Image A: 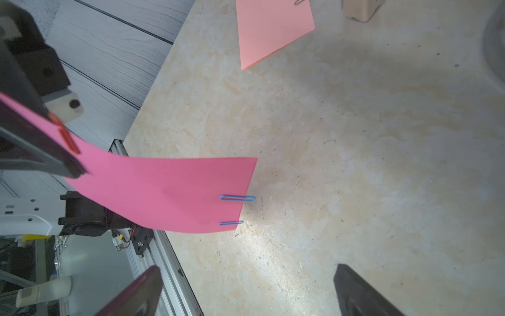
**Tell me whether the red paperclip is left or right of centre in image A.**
Left

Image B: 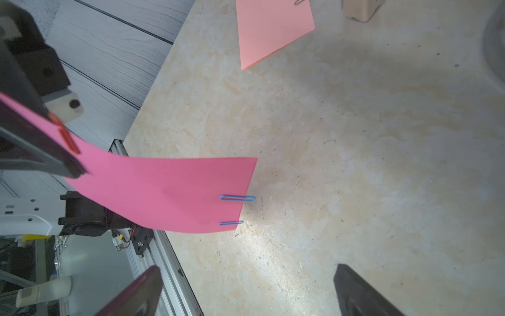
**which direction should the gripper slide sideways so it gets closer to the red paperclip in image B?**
Left

